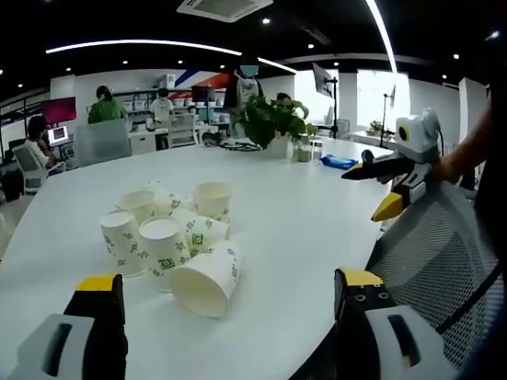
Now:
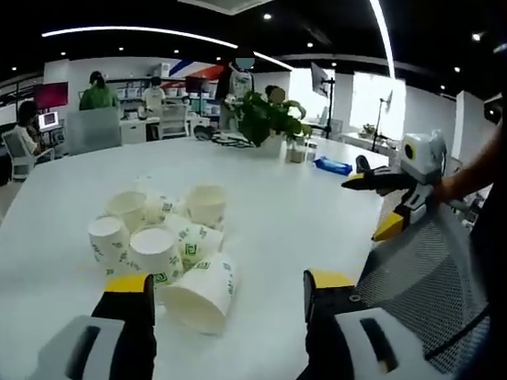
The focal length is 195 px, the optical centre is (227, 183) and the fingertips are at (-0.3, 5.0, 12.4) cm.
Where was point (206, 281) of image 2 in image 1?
[210, 264]
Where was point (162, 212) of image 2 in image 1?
[171, 209]
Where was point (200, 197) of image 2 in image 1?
[206, 192]
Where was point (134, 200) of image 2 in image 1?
[143, 197]
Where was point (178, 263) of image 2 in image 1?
[184, 250]
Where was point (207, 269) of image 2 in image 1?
[211, 253]
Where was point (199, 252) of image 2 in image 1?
[205, 241]
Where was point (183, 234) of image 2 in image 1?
[190, 225]
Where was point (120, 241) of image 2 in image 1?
[131, 232]
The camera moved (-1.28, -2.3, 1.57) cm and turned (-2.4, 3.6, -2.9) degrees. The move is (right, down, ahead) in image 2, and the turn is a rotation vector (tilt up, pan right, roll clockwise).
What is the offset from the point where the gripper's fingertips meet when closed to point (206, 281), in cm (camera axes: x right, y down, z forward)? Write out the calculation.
Same point in image 1: (210, 264)
Lens distortion: too large to triangulate
Estimated depth ≈ 16.8 cm
Right of the camera ≈ -2.1 cm
Down from the camera ≈ 9.3 cm
Offset = (right, down, depth) - fingertips = (-2.1, 9.3, 16.8) - (-0.3, 5.0, 12.4) = (-1.8, 4.3, 4.4) cm
Between the fingers? no
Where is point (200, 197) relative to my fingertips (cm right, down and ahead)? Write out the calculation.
Same point in image 1: (206, 192)
Lens distortion: small
With the camera's turn undone = (206, 192) rotated by (2.4, -3.6, 2.9) degrees = (193, 182)
Shift in y = 182 - 197 = -15 px
Pixels from centre = 182 - 183 = -1 px
Depth = (focal length * move down - pixels from centre * move ahead) / shift = (195 * (-2.3) - (-1) * 1.57) / (-15) = (-448.5 - (-1.57)) / (-15) = -446.93 / (-15) = 29.8 cm
Right of the camera = (x - centre x) * depth / focal length = (200 - 227) * 29.8 / 195 = -4.1 cm
Down from the camera = (y - centre y) * depth / focal length = (197 - 183) * 29.8 / 195 = 2.1 cm
Offset = (right, down, depth) - fingertips = (-4.1, 2.1, 29.8) - (-0.3, 5.0, 12.4) = (-3.8, -2.9, 17.4) cm
Between the fingers? no
